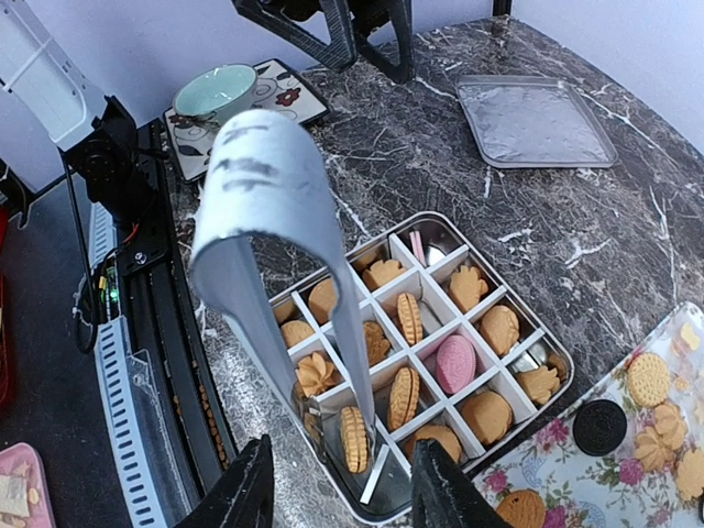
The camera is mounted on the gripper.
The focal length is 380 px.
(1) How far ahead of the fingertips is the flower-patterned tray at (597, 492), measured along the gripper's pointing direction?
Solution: 5.2 cm along the approach axis.
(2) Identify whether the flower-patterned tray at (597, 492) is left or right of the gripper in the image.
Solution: The answer is right.
